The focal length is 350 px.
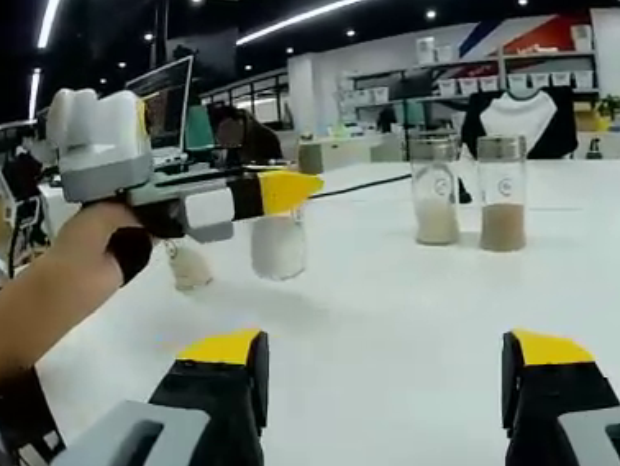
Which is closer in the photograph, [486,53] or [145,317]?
[145,317]

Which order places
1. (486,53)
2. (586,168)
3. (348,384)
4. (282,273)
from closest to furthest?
(348,384), (282,273), (586,168), (486,53)

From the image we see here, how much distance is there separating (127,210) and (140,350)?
0.387 ft

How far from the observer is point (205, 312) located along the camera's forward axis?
30.4cm

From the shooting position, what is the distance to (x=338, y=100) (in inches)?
221.02

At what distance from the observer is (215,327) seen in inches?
10.94

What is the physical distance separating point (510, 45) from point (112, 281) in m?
5.610

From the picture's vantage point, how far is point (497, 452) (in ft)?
0.389

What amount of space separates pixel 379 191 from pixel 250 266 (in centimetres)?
41.7

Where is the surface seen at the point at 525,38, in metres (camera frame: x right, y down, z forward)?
(3.104, -2.849, 3.778)

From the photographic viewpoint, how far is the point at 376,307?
27.7cm

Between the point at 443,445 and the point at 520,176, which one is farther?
the point at 520,176

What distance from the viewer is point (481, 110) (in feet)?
3.763

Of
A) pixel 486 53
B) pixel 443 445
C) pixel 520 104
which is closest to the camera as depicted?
pixel 443 445

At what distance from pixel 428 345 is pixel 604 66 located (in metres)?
5.209

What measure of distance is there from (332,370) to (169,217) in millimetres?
139

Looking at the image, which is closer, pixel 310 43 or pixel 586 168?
pixel 586 168

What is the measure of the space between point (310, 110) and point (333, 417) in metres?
5.721

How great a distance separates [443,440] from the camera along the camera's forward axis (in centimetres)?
13.7

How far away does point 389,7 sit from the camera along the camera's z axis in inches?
176.54

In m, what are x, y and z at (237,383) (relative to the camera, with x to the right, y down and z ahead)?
(-0.021, 0.040, 0.085)

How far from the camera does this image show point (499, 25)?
157.73 inches

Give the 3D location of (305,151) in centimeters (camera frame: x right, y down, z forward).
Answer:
(-5.8, -90.3, 381.8)
